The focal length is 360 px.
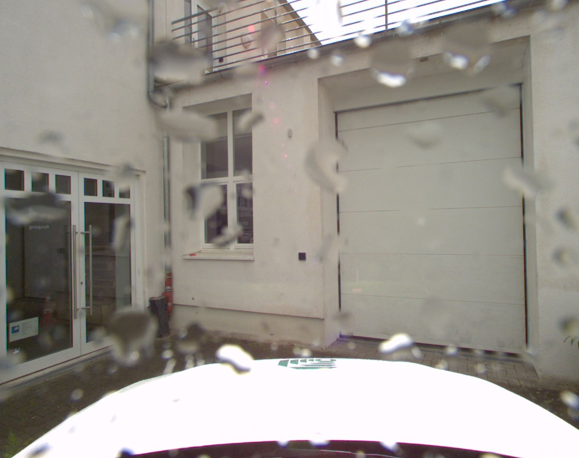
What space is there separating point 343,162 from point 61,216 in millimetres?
5816

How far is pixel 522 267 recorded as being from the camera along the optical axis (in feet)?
14.2

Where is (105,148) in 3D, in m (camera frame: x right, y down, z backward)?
(-2.59, -1.13, -5.13)

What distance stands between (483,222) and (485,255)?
42 cm

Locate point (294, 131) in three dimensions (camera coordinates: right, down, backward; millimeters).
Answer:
(84, -1355, -5012)

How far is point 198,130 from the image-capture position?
622 centimetres

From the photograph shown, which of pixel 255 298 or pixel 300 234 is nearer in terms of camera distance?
pixel 300 234

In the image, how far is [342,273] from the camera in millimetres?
5439

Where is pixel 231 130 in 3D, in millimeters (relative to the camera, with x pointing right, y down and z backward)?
(-946, -1610, -5933)

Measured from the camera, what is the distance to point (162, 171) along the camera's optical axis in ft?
19.9

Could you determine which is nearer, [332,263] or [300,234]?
[300,234]

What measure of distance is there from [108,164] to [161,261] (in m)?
1.74

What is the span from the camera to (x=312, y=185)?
4.85m

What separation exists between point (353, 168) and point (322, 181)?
68cm

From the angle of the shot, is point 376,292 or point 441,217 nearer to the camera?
point 441,217

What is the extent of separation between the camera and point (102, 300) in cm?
664

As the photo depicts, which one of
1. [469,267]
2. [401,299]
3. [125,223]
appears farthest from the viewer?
[125,223]

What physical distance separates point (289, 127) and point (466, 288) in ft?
10.7

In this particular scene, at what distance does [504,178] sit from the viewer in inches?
177

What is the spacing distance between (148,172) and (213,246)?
1563 millimetres

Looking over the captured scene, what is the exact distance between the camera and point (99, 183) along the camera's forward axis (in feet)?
16.9

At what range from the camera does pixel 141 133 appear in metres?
5.68

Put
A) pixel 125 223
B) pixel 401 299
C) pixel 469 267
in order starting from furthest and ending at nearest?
pixel 125 223, pixel 401 299, pixel 469 267
